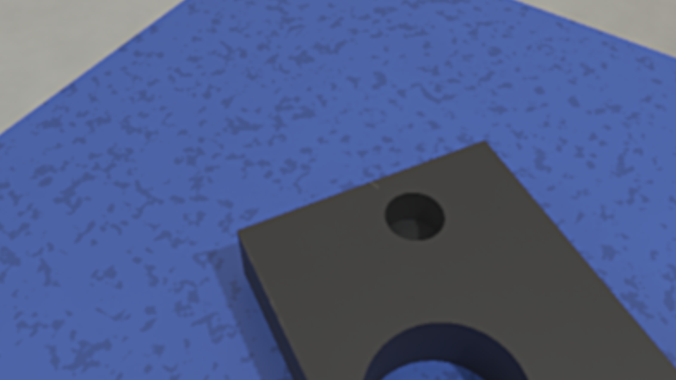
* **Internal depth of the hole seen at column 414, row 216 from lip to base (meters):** 0.013
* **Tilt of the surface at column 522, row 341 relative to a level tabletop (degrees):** 0
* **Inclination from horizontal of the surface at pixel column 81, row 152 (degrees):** 0
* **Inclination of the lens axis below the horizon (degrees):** 51
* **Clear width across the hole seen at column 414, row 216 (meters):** 0.017
